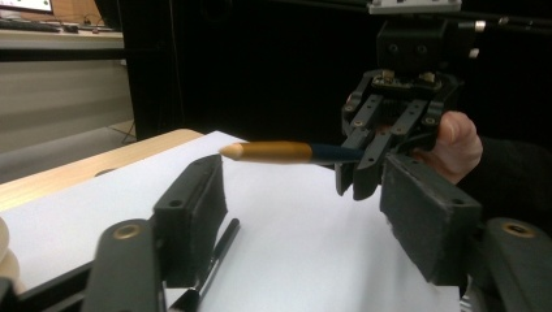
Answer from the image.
the surface at [34, 40] camera distance (cm):
113
the surface at [56, 190] z distance from camera (cm):
41
the surface at [326, 290] distance from viewpoint (cm):
29
the surface at [16, 115] depth (from camera) (cm):
123
lens-to-surface at [130, 209] distance (cm):
37
